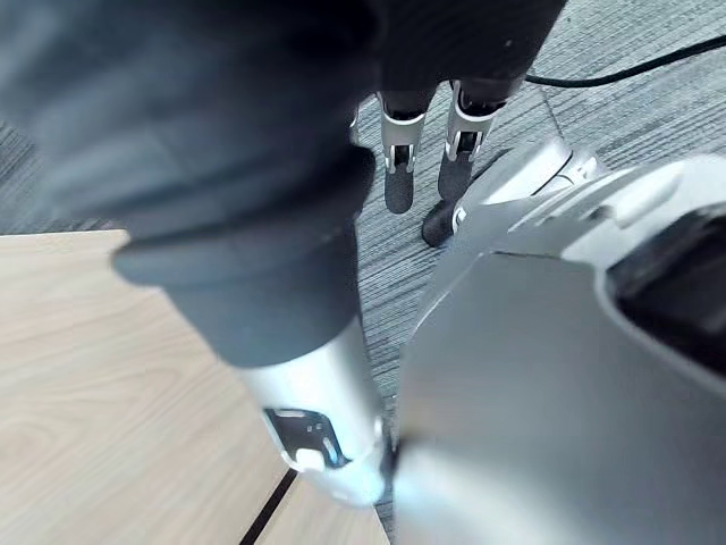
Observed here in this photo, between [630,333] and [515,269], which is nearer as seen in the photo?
[630,333]

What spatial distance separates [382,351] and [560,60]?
21.25 inches

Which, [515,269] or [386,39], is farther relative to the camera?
[515,269]

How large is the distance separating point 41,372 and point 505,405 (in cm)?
42.5

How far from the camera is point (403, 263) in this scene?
2.038 ft

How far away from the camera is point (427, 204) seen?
1.947 ft

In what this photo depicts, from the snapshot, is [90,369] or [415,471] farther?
[90,369]

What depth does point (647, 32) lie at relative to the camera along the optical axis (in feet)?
1.501

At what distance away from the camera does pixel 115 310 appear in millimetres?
419

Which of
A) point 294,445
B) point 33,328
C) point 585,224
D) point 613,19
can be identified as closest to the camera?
point 294,445

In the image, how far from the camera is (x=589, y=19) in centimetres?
47.3

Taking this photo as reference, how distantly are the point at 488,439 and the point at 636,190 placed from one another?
88 mm

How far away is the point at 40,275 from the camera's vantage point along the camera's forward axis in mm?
369

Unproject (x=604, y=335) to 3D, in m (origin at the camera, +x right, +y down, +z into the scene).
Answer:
(0.057, 0.011, 0.079)

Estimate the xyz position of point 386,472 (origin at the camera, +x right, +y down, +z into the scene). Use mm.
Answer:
(7, 43, 79)

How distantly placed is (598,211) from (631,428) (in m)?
0.063

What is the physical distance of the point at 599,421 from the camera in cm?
7.9

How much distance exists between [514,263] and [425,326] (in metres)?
0.036

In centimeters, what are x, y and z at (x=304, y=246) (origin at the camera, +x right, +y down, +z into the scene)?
(-0.7, -0.5, 4.8)

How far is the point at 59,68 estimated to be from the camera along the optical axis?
36mm

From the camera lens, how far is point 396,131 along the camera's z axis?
0.168 metres

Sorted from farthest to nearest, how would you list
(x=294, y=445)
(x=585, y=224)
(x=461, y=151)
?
(x=461, y=151)
(x=585, y=224)
(x=294, y=445)

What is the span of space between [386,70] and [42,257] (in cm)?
45.9
